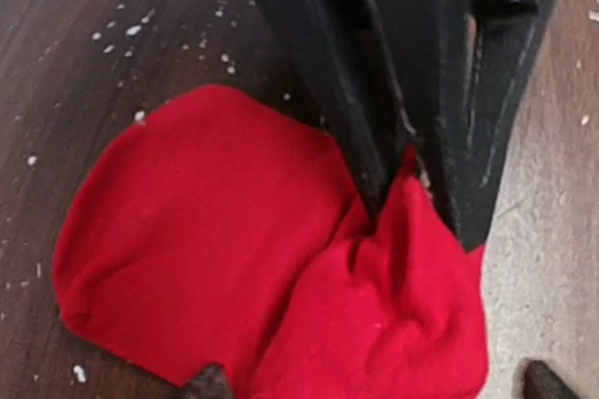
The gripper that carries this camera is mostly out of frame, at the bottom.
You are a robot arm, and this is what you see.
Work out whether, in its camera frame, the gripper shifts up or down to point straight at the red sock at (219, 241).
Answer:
Up, in the image.
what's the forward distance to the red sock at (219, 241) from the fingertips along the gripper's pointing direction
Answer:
The red sock at (219, 241): 3.3 cm.
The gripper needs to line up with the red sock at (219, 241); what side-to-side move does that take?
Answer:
Should be 4.1 cm left.
